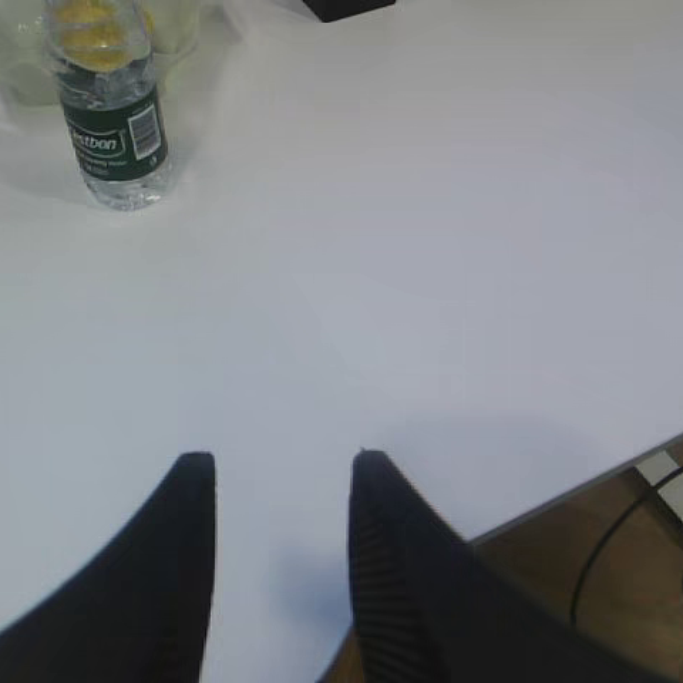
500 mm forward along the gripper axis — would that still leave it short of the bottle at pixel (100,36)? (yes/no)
no
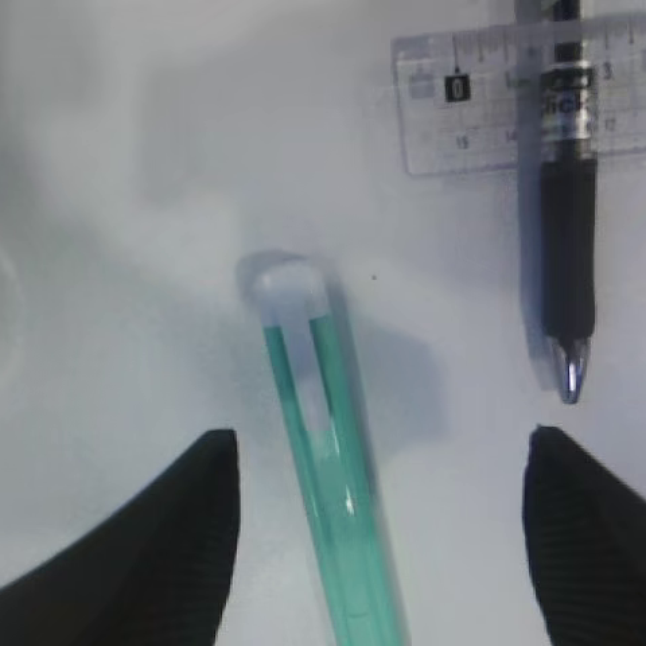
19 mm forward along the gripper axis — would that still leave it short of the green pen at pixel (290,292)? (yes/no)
yes
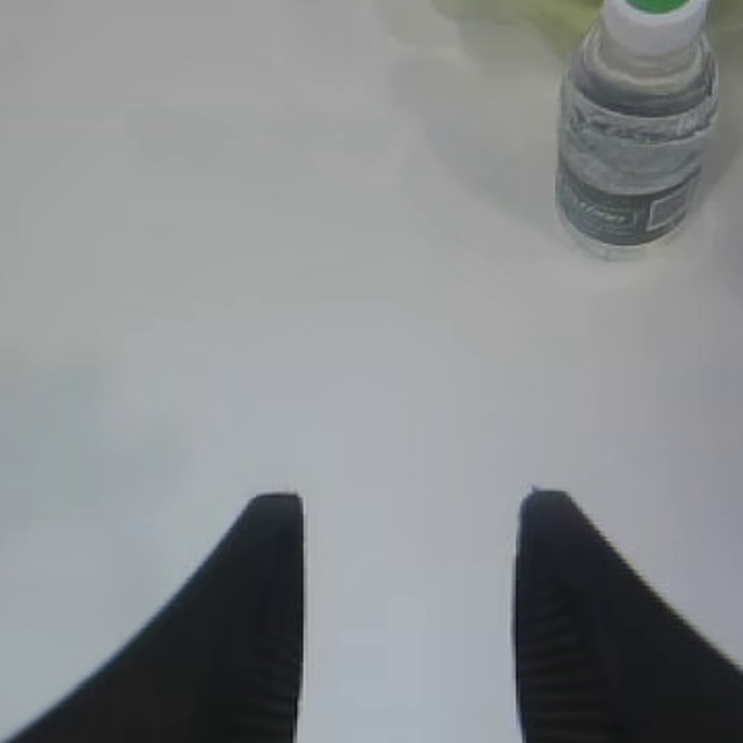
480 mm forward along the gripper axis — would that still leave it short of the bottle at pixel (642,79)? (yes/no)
no
